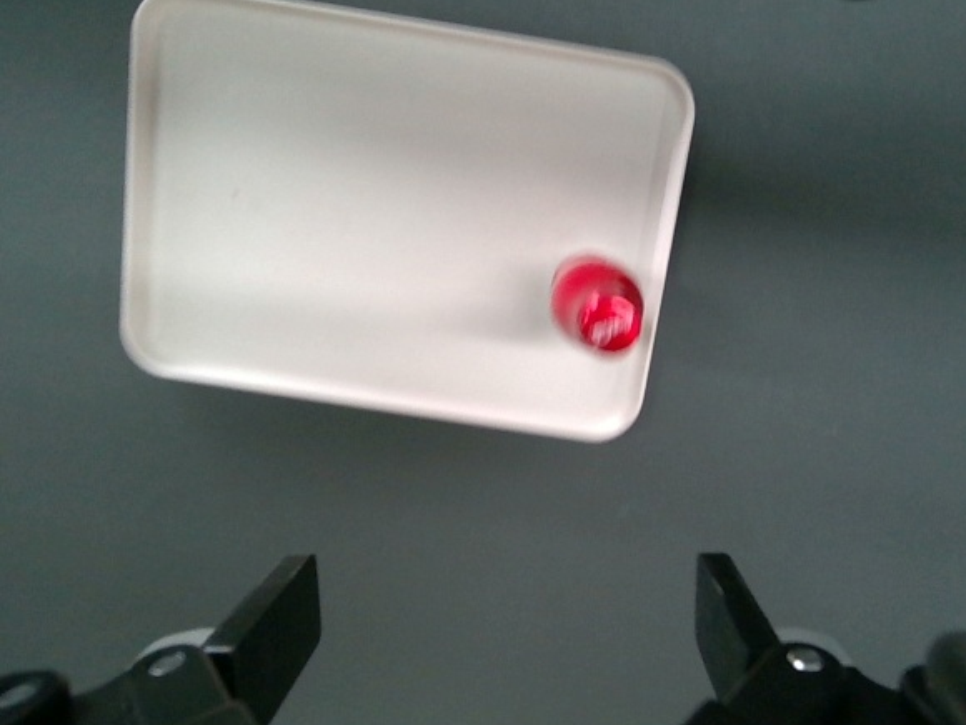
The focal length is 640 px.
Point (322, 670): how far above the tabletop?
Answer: 0 inches
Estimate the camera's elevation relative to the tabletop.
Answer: 18 inches
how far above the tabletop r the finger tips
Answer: 12 inches
